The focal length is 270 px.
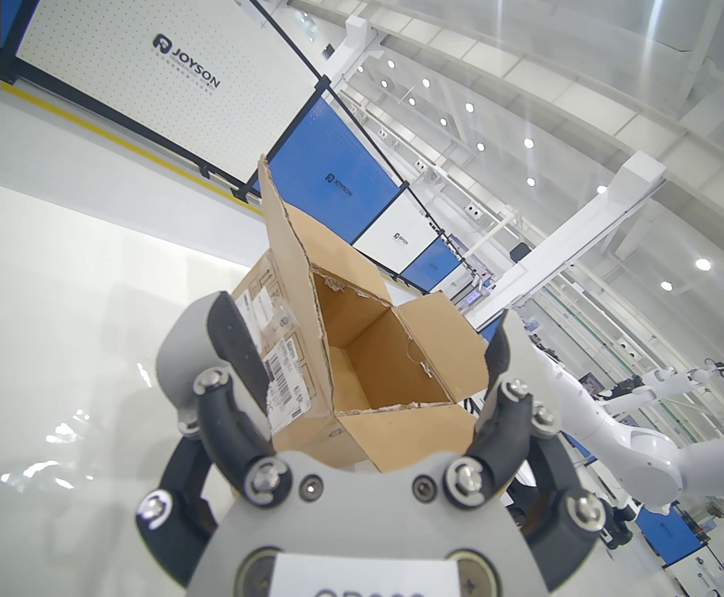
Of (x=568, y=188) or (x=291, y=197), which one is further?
(x=568, y=188)

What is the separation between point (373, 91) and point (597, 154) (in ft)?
19.38

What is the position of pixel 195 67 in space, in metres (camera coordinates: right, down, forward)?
(-1.080, -1.429, 1.559)

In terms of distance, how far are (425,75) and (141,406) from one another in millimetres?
9075

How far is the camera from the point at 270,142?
6.917ft

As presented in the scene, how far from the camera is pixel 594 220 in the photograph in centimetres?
577.3

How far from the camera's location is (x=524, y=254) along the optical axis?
6.74 meters

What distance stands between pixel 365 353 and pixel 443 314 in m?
0.19

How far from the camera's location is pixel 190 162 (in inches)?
80.05

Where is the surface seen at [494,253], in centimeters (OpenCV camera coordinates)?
(333.3, -120.6, 719.9)

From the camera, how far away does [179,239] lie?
1.42 m

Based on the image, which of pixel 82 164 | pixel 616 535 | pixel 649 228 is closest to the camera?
pixel 82 164

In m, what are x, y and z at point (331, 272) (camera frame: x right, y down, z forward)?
(-0.061, -0.043, 0.443)

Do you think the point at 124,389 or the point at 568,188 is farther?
the point at 568,188

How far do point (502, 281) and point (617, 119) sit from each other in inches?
159.24

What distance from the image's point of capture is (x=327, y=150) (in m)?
2.38

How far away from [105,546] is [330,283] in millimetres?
370

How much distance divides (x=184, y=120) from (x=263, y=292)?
85.41 inches

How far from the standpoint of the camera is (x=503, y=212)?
7.00 meters

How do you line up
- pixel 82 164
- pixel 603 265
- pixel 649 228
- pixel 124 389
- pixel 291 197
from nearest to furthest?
pixel 124 389, pixel 82 164, pixel 291 197, pixel 649 228, pixel 603 265

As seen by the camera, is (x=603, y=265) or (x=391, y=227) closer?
(x=391, y=227)

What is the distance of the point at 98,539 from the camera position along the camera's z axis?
0.576 ft

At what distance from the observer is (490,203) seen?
7.06 meters
